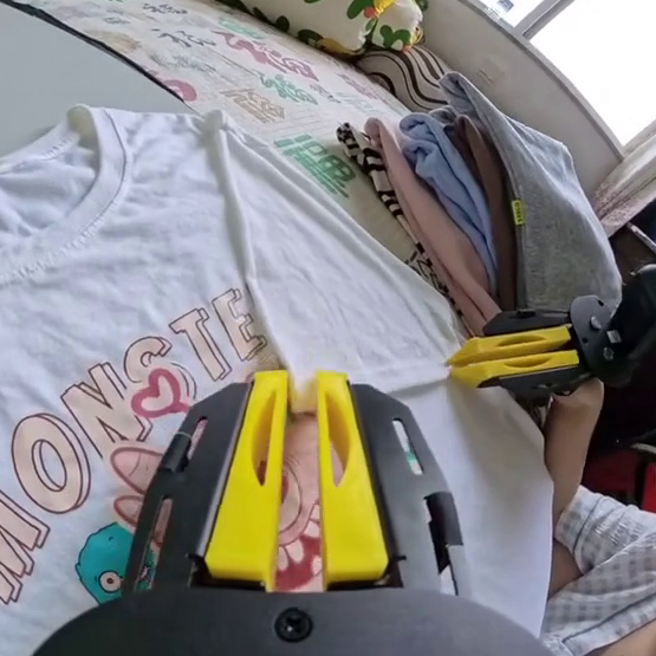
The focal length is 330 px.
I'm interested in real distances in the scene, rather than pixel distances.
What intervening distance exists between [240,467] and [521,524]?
0.29 meters

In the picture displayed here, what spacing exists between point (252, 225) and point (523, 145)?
0.34 metres

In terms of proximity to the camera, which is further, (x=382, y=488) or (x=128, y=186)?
(x=128, y=186)

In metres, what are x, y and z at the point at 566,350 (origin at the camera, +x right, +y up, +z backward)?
(0.192, -0.013, -0.228)

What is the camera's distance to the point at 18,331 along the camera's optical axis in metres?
0.11

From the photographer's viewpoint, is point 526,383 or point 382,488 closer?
point 382,488

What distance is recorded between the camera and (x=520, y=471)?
27.0 cm

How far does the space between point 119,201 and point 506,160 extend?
15.01 inches

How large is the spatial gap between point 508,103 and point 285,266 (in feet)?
4.81

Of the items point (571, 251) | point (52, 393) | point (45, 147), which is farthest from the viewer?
point (571, 251)

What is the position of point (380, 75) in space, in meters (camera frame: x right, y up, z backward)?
(0.193, 0.886, -0.977)

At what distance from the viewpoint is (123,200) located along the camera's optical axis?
0.571ft

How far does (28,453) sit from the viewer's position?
90 millimetres

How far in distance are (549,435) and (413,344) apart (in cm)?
21.7

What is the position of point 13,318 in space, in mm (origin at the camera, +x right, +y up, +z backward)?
(-143, 9, -109)

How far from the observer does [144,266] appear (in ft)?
0.53

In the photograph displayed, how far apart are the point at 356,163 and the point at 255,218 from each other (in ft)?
0.83

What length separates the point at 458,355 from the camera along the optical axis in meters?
0.26

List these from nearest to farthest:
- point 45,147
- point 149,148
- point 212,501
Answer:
point 212,501 < point 45,147 < point 149,148

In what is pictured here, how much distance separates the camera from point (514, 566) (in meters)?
0.20

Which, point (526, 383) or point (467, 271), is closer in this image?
point (526, 383)

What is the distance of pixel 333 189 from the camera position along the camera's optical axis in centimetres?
35.2

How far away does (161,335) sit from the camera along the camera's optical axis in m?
0.15
